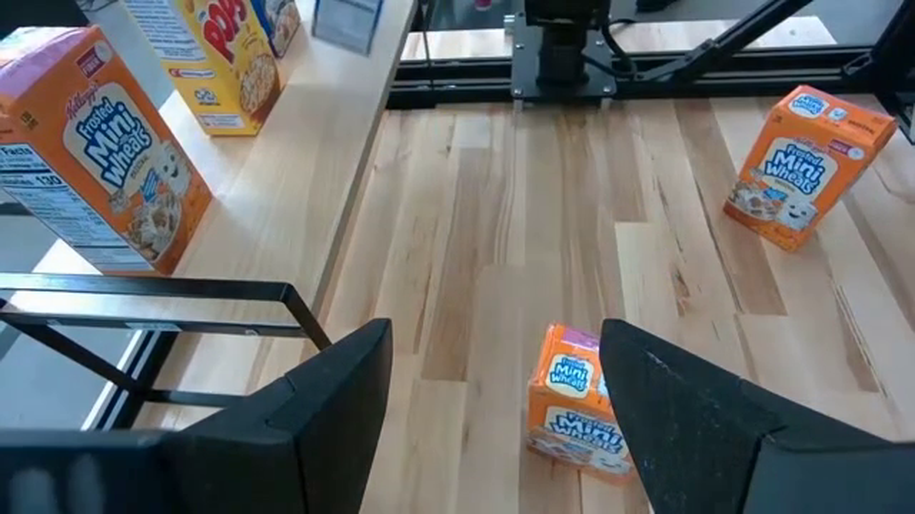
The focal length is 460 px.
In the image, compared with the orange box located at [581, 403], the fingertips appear higher.
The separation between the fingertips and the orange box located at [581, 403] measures 0.151 m.
